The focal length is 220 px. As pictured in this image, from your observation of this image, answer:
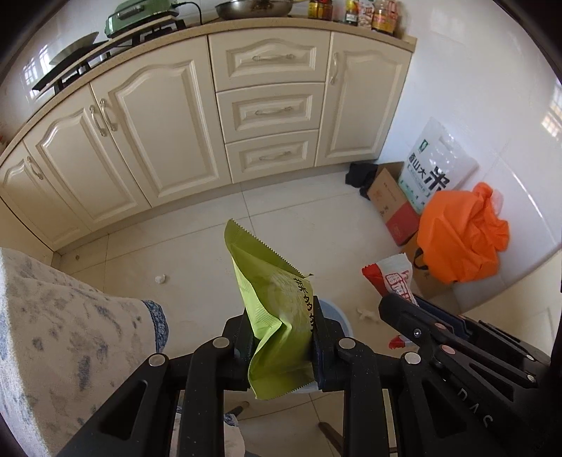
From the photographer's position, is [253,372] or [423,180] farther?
[423,180]

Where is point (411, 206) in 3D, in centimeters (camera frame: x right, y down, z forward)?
(51.8, -15.5, 74.3)

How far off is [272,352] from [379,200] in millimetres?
981

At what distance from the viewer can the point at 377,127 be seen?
0.851 meters

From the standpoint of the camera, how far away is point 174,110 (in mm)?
547

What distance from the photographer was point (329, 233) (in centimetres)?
90.3

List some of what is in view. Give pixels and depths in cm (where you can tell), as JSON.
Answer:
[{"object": "desk", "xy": [66, 333]}, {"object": "green wrapper", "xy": [272, 309], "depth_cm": 8.1}]

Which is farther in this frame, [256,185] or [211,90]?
[256,185]

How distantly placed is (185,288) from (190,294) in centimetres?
3.5

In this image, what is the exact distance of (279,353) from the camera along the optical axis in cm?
7.6

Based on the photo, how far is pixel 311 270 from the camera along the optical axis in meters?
0.817

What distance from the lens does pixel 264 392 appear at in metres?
0.074

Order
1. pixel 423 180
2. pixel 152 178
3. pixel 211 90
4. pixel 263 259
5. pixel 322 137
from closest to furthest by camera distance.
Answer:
1. pixel 263 259
2. pixel 211 90
3. pixel 423 180
4. pixel 152 178
5. pixel 322 137

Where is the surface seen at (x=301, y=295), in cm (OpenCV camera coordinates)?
(1.0, 2.3, 9.9)

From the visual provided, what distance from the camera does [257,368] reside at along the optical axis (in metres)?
0.072

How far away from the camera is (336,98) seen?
2.251 ft

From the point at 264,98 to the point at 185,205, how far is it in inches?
23.70

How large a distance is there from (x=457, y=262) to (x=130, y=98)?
43.85 inches
